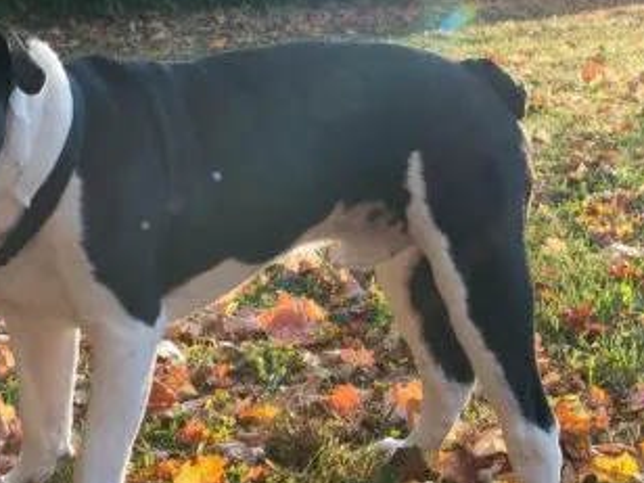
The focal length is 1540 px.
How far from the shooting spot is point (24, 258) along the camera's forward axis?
3575mm

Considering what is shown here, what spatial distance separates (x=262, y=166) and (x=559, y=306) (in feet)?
7.36

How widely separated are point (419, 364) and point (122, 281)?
1.10 metres

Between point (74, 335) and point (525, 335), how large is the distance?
1164 millimetres

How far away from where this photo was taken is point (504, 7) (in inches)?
972

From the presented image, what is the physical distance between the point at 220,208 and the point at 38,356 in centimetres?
66

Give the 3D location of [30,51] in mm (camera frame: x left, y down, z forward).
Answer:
(650, -424, 3410)

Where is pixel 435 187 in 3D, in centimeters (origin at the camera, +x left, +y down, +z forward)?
(-28, -14, 386)

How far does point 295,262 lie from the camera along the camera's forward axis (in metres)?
6.48

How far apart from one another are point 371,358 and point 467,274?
1.46m

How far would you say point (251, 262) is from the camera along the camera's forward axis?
154 inches

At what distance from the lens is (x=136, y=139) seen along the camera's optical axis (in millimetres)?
3620

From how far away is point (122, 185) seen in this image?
3.56 m

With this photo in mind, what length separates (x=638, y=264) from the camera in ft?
20.9

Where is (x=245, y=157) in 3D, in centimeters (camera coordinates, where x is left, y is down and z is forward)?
(19, -20, 377)

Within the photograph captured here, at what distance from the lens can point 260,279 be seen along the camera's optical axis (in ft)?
20.5

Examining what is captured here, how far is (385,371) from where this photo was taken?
17.2 feet
